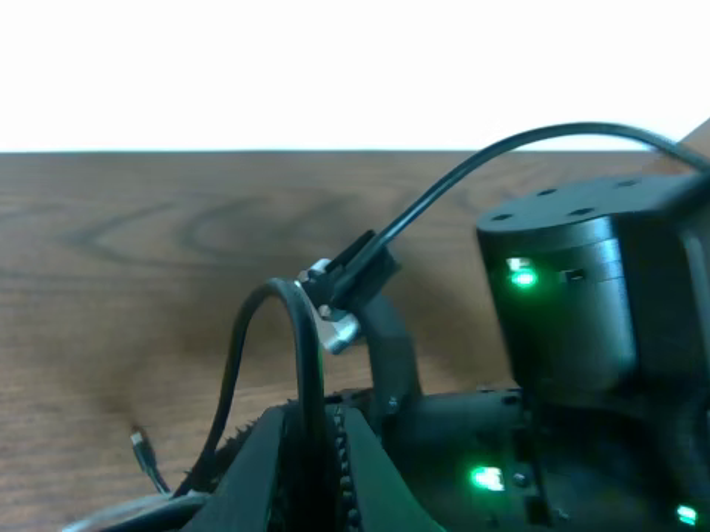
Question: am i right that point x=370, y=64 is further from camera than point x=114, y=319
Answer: yes

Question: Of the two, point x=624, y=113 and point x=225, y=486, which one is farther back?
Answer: point x=624, y=113

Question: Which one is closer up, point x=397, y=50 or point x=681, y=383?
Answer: point x=681, y=383

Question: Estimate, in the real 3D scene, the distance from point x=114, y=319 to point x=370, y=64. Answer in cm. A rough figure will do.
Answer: 34 cm

